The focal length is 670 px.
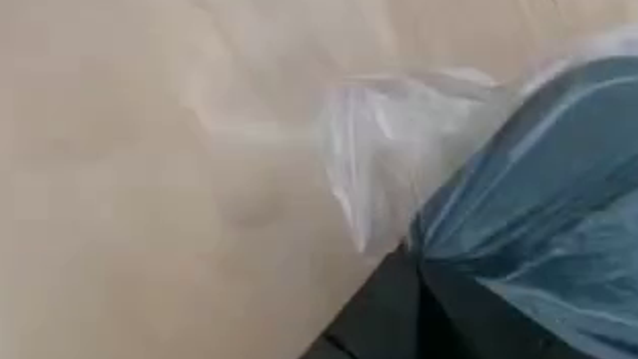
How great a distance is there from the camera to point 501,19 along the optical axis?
14.0 centimetres

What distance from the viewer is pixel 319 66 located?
0.452 ft

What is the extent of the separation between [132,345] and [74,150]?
0.040 meters

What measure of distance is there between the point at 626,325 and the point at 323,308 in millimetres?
61

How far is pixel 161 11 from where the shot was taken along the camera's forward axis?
0.138 metres

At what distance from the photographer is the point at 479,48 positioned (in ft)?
0.456

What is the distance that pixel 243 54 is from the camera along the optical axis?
138 millimetres

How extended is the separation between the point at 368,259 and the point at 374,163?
19 mm

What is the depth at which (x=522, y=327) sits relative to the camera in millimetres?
76

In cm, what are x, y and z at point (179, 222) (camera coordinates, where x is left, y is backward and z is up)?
(2.8, -13.4, -0.9)

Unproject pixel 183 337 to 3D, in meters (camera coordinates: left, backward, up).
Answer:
(0.026, -0.132, -0.031)

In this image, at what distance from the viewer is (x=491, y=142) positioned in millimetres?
134

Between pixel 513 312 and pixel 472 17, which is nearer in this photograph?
pixel 513 312

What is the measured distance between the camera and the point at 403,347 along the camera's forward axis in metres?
0.072

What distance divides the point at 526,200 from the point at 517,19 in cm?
4.0

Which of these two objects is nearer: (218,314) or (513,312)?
(513,312)

